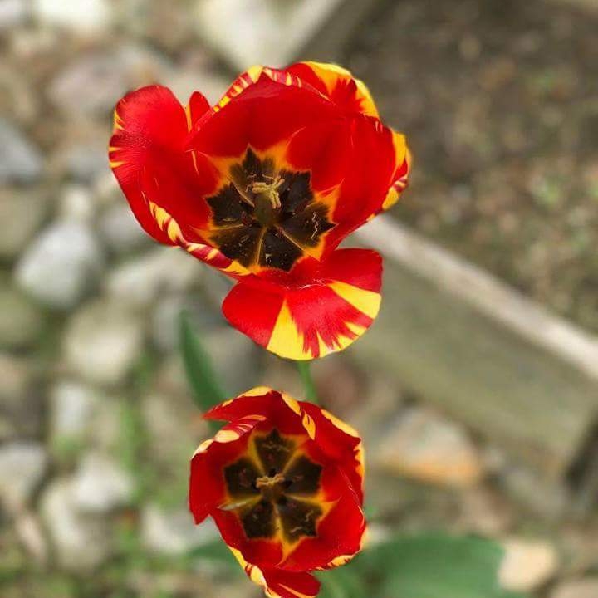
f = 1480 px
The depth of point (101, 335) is 87.4 cm.
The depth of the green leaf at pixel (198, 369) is 53.8 cm.
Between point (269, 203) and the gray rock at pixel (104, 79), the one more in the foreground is point (269, 203).
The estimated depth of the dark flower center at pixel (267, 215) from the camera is 45.0 cm.
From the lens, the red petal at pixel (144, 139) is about 40.8 cm away.
